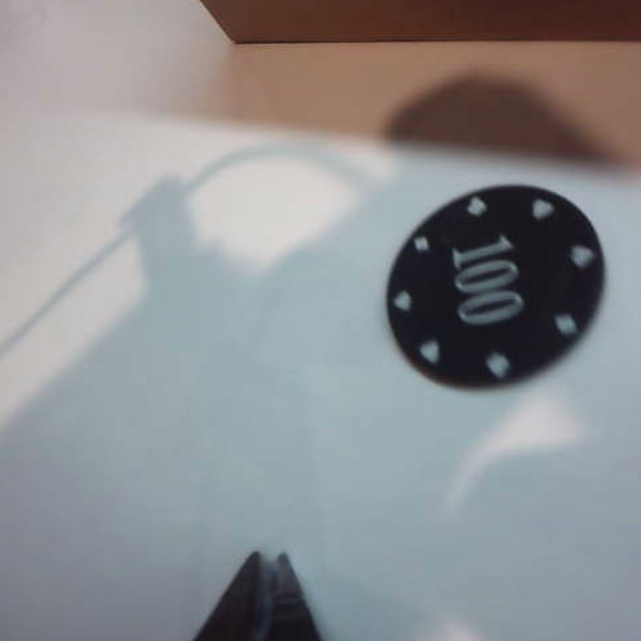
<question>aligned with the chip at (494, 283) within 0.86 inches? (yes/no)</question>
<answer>No</answer>
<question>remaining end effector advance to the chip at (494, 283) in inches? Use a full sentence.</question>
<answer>Depth-wise, along the approach, the chip at (494, 283) lies in front of the fingers by 1.4 inches.</answer>
